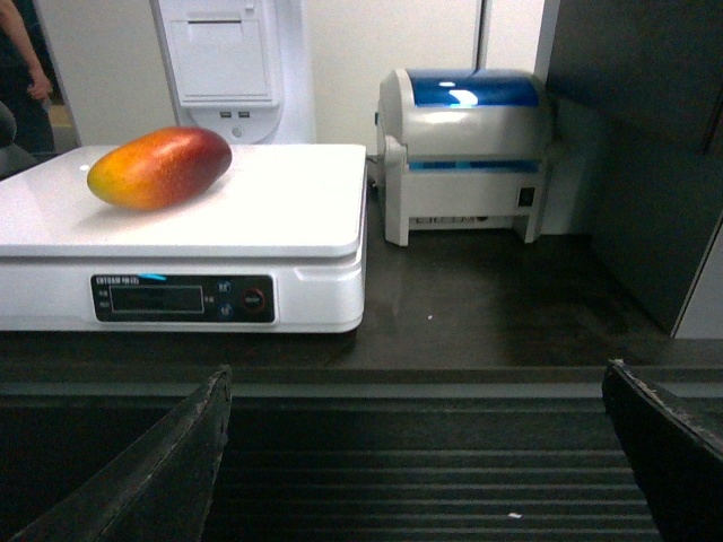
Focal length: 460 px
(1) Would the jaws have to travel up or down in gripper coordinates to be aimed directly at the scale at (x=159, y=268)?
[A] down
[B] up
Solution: [A]
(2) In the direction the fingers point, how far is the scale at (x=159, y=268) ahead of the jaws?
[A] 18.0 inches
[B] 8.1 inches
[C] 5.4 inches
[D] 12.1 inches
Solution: [B]
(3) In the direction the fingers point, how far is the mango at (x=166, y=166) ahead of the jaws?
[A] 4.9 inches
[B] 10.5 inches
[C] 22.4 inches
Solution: [B]
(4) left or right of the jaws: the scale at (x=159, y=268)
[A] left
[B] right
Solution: [A]
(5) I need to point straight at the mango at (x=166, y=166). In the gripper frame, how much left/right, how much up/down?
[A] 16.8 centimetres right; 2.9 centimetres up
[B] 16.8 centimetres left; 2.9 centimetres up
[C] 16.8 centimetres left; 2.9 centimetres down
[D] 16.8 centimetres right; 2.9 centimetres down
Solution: [C]
